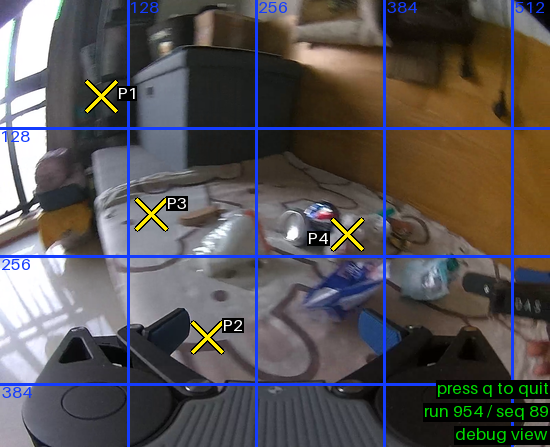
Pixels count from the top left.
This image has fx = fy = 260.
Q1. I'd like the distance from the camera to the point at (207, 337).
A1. 0.26 metres

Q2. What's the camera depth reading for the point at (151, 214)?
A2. 0.46 metres

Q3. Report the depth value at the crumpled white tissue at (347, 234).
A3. 0.38 metres

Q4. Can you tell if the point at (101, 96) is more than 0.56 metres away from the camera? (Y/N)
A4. Y

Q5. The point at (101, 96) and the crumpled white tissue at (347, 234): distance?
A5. 1.27 metres

